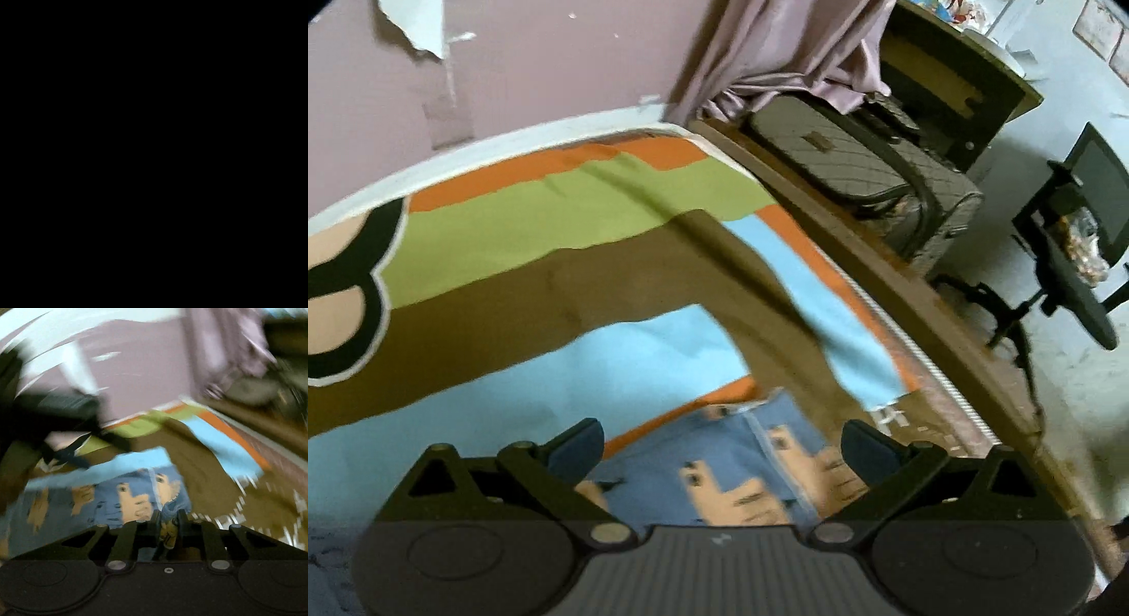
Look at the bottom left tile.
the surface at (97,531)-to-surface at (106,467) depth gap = 0.224 meters
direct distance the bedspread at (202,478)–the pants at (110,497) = 0.129 meters
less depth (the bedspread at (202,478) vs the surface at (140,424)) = the bedspread at (202,478)
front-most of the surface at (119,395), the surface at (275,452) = the surface at (275,452)
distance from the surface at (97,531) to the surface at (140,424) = 0.359 meters
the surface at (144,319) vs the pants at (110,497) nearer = the pants at (110,497)
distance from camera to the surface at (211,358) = 0.461 meters
